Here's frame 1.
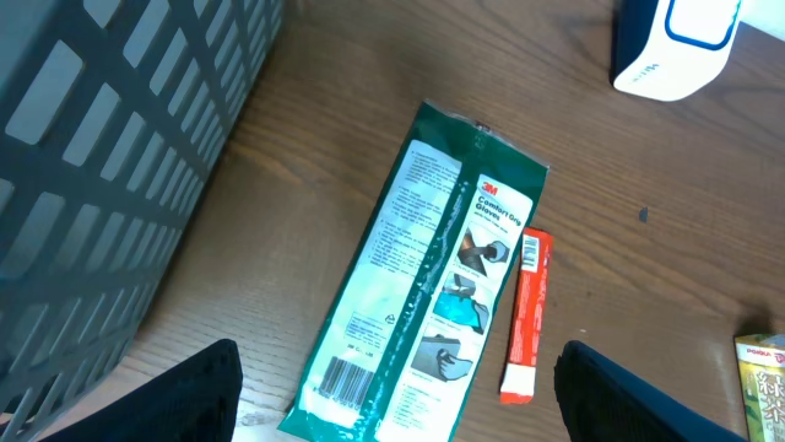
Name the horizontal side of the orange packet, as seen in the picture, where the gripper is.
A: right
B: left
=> B: left
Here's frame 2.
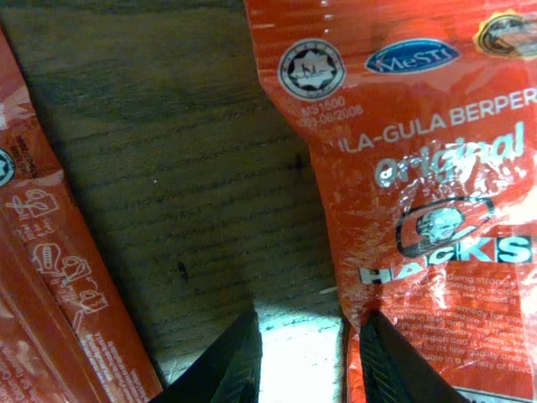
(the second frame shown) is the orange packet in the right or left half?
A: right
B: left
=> B: left
